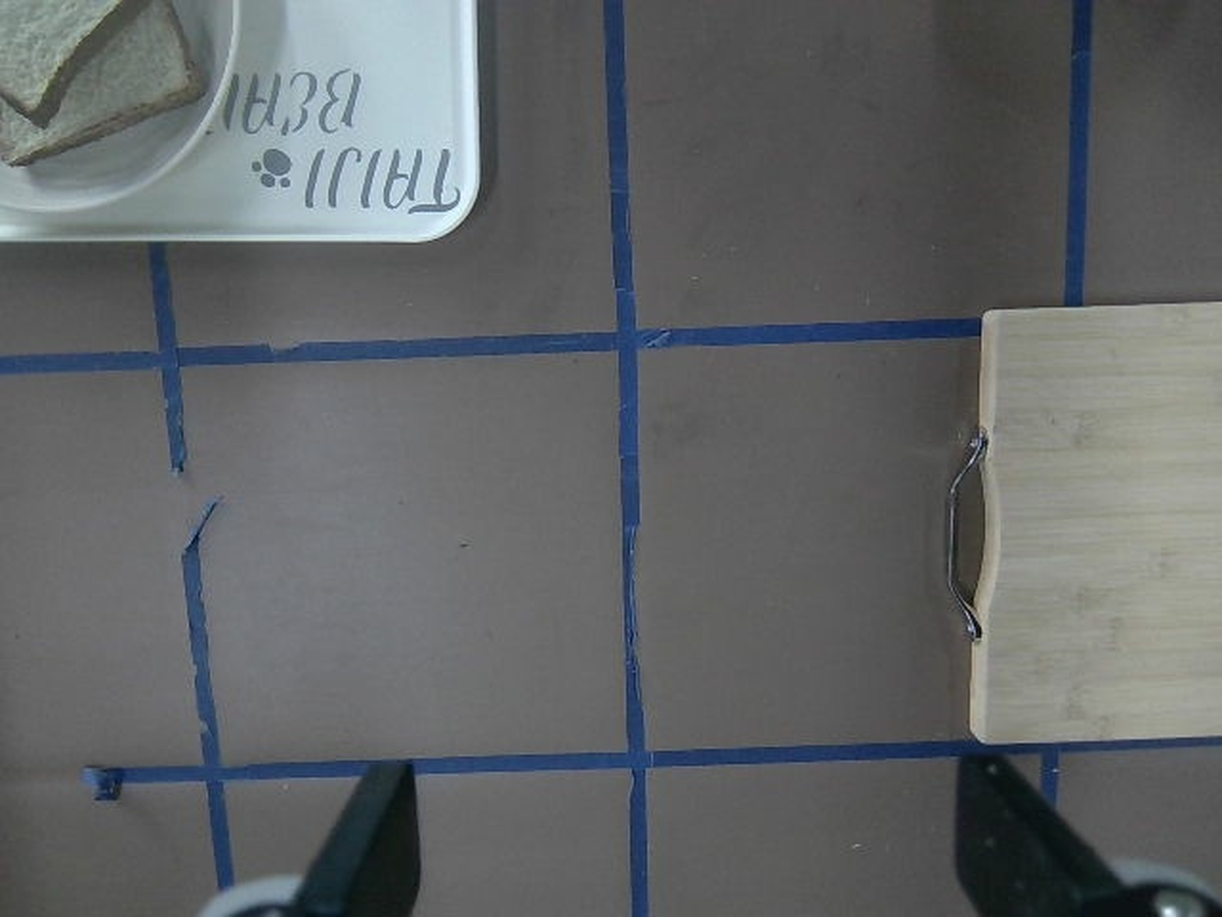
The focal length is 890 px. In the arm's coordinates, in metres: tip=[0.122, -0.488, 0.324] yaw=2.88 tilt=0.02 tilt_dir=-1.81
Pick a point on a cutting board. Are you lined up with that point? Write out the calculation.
Cutting board: pixel (1100, 400)
Where the gripper would land: (639, 509)
Offset right in the picture ≈ 0.240 m
Offset up in the picture ≈ 0.054 m
Picture right, in the arm's axes = (cos(yaw), sin(yaw)) = (cos(2.88), sin(2.88)) = (-0.966, 0.259)
Picture up, in the arm's axes = (-sin(yaw), cos(yaw)) = (-0.259, -0.966)
Move = offset right × picture right + offset up × picture up = 0.240 × (-0.966, 0.259) + 0.054 × (-0.259, -0.966) = (-0.246, 0.010) m
New position = tip + move = (0.122, -0.488) + (-0.246, 0.010) = (-0.124, -0.478) m
Distance to move = √((-0.246)² + 0.010²) = 0.246 m
Lined up (within 0.02 m)? 0.246 ≥ 0.02, so no
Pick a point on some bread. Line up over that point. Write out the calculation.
Bread: pixel (142, 75)
Where the gripper would land: (639, 509)
Offset right in the picture ≈ -0.237 m
Offset up in the picture ≈ 0.225 m
Picture right, in the arm's axes = (cos(yaw), sin(yaw)) = (cos(2.88), sin(2.88)) = (-0.966, 0.259)
Picture up, in the arm's axes = (-sin(yaw), cos(yaw)) = (-0.259, -0.966)
Move = offset right × picture right + offset up × picture up = -0.237 × (-0.966, 0.259) + 0.225 × (-0.259, -0.966) = (0.171, -0.279) m
New position = tip + move = (0.122, -0.488) + (0.171, -0.279) = (0.293, -0.767) m
Distance to move = √(0.171² + (-0.279)²) = 0.327 m
Lined up to begin with (within 0.02 m)? 0.327 ≥ 0.02, so no
